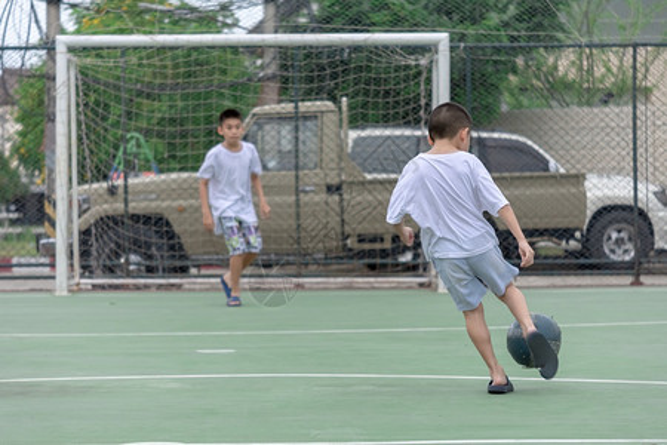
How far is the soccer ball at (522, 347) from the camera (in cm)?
704.7
